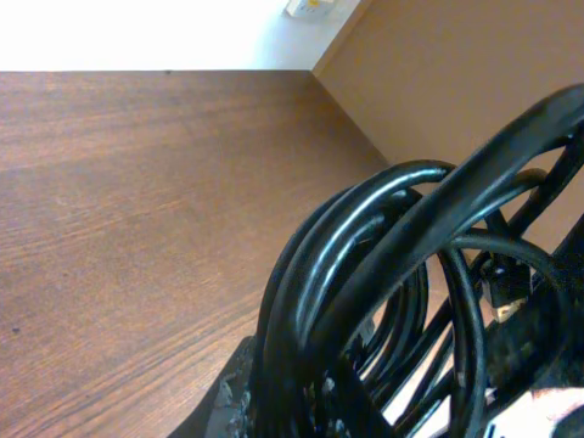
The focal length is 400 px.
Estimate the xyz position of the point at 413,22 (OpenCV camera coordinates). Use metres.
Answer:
(0.259, -0.421, 0.839)

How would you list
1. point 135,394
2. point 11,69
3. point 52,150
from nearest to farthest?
point 135,394, point 52,150, point 11,69

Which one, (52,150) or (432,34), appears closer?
(52,150)

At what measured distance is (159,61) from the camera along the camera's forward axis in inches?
25.13

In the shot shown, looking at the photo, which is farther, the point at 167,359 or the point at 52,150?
the point at 52,150

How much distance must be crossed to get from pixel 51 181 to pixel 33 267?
10.7cm

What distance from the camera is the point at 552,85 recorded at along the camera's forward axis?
726mm

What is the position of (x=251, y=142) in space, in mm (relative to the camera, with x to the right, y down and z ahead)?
(-70, -130, 677)

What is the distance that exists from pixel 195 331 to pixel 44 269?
0.158 m

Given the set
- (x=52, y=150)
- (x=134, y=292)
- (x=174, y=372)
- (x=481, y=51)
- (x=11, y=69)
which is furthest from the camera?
(x=481, y=51)

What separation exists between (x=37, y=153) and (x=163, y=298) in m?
0.218

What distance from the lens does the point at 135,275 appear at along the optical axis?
1.390 ft

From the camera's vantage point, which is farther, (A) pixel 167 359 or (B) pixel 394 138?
(B) pixel 394 138

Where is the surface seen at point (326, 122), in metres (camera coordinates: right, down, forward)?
(0.077, -0.216, 0.882)

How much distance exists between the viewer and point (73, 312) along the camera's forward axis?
0.368 meters

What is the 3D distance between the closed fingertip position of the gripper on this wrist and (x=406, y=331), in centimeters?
6.0

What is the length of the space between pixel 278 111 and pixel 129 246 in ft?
1.478

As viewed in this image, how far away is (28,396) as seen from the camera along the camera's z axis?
1.031 ft

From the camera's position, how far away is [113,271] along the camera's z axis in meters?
0.412

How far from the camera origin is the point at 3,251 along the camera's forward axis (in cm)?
36.5

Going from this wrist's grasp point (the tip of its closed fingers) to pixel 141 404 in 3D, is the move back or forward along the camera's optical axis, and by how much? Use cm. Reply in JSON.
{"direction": "forward", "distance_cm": 26.0}

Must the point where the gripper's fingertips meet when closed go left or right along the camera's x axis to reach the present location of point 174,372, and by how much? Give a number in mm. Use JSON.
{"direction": "left", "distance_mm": 115}

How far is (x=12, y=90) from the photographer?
1.549 feet

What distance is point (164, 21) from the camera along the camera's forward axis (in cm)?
57.8

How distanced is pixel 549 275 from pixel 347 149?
76.2 centimetres

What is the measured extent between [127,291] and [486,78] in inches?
30.13

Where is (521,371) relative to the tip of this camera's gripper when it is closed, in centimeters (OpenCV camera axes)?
(7.2, 1.4, 2.8)
